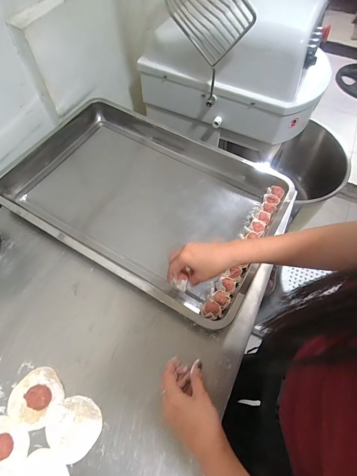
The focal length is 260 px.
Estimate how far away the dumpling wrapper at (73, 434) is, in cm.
41.5
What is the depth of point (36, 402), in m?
0.416
